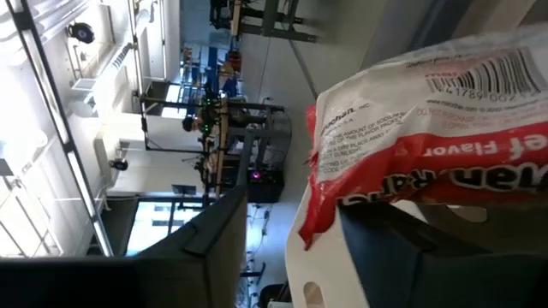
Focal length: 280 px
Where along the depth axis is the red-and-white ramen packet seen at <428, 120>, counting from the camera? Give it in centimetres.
7.9 centimetres.
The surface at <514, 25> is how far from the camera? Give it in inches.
6.1 inches.
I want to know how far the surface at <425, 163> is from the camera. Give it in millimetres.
77 millimetres.
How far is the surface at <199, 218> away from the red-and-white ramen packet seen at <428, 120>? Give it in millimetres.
70 millimetres.
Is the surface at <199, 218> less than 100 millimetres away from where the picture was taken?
Yes.
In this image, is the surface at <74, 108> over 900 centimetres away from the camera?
No.
